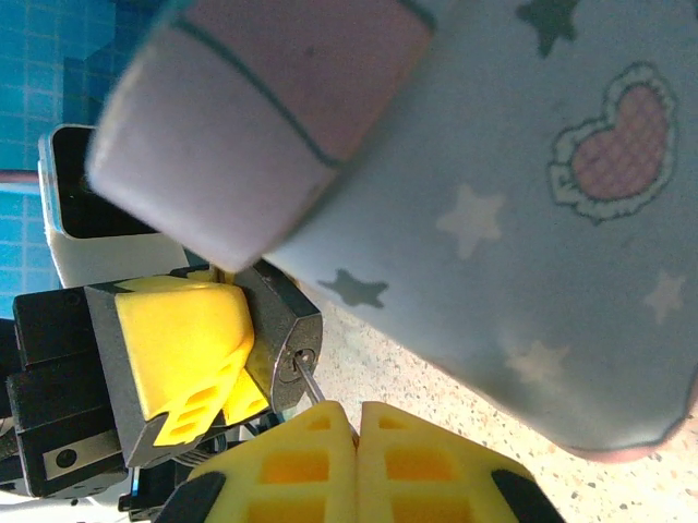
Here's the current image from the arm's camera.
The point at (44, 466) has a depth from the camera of 14.0 cm.
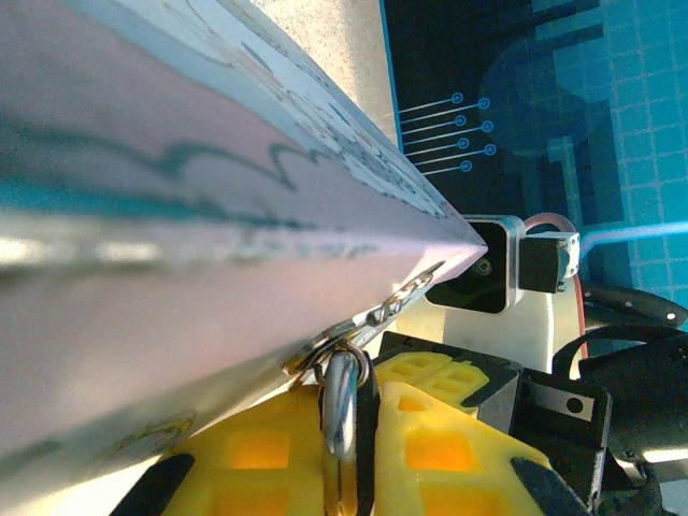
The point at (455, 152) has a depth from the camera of 67.6 cm.
